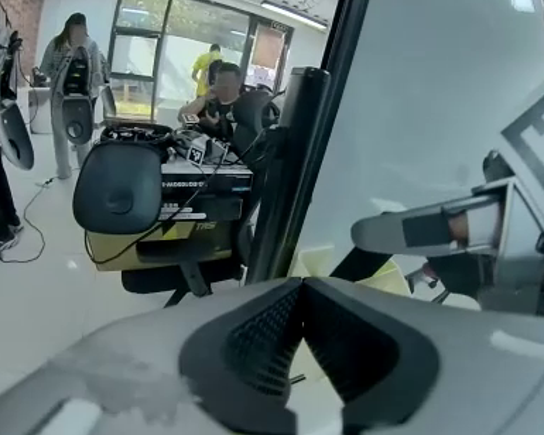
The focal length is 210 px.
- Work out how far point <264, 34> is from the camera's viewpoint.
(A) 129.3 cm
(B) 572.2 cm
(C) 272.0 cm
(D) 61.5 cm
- (C)
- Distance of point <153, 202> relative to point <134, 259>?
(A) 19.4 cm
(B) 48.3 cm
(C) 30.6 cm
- (C)
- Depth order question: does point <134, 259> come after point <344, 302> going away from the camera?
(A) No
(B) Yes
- (B)
